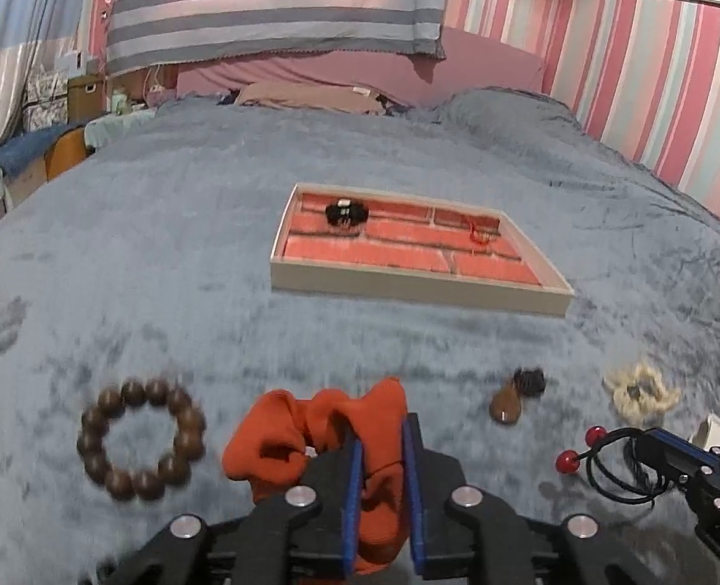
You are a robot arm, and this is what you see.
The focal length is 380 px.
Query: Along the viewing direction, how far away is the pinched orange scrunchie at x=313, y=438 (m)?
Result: 0.11 meters.
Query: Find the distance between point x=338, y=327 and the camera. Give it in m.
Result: 0.33 meters.
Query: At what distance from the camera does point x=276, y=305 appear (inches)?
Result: 13 inches.
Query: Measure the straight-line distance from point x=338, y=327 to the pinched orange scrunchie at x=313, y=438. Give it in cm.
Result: 22 centimeters.
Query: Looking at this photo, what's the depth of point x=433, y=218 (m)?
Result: 0.58 meters.
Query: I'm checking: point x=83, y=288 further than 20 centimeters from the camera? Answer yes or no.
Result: Yes.
